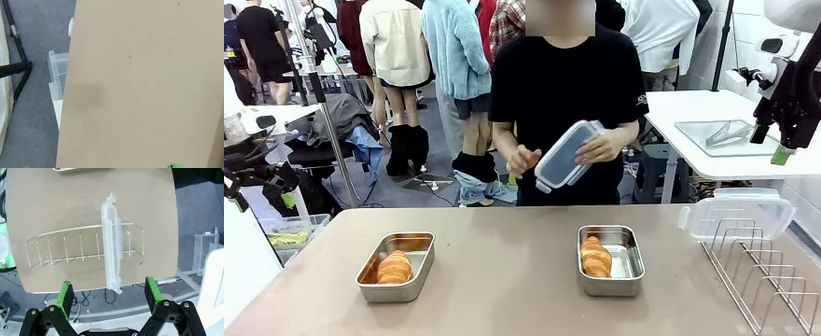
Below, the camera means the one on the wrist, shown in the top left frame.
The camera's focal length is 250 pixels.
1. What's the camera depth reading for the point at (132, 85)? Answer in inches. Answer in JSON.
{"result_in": 12.5}
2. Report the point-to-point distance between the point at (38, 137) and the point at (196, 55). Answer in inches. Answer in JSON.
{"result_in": 41.9}
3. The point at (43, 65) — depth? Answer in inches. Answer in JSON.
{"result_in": 46.3}
